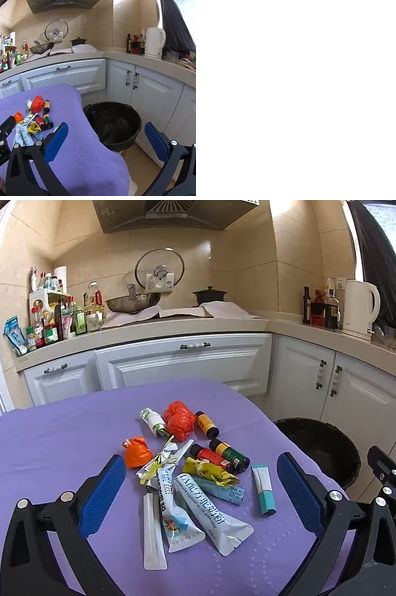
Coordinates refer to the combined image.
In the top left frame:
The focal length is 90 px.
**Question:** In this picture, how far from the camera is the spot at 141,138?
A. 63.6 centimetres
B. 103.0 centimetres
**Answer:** A

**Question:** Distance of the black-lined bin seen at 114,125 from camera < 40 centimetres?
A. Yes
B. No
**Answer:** B

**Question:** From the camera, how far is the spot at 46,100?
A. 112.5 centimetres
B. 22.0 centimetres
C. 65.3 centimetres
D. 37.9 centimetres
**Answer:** D

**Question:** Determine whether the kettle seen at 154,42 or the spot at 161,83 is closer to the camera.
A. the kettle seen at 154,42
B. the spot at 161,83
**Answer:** B

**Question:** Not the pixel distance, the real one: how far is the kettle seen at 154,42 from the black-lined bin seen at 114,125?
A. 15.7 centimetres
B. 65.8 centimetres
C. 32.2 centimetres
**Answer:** B

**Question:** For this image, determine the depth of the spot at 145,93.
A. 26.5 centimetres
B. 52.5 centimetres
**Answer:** B

